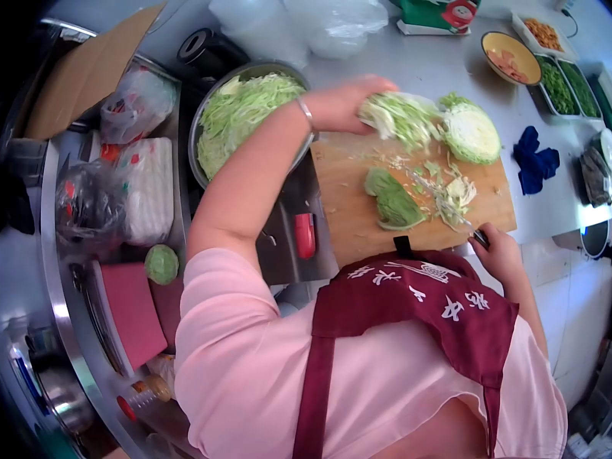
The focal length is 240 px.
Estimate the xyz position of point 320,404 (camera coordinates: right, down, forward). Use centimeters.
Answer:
(0.7, 12.8, 13.7)

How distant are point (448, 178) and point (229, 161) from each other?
477mm

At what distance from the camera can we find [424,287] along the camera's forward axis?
23.2 cm

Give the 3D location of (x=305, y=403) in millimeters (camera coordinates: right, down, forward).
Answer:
(-4, 127, 139)

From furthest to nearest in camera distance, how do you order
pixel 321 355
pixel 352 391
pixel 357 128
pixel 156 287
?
pixel 156 287, pixel 357 128, pixel 321 355, pixel 352 391

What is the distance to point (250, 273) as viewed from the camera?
0.247m

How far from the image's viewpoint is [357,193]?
54.7cm

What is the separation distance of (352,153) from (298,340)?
18.58 inches

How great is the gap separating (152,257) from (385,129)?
0.601m

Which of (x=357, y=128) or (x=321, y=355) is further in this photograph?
(x=357, y=128)

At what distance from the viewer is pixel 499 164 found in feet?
1.413

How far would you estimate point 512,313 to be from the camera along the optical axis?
17.9cm

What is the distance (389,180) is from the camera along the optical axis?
0.444 meters

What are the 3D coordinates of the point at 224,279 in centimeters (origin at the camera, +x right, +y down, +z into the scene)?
(-8.2, 4.9, 22.1)

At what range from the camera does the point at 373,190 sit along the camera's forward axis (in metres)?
0.475

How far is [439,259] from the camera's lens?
388mm

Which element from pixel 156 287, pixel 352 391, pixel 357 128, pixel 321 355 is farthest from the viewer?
pixel 156 287

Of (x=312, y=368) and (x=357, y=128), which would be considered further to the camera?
(x=357, y=128)

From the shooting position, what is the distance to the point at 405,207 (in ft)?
1.435

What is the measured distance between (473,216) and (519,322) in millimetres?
346

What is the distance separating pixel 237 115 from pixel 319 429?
0.558 meters

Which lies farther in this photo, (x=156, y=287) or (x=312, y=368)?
(x=156, y=287)

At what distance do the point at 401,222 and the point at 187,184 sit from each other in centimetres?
58.8
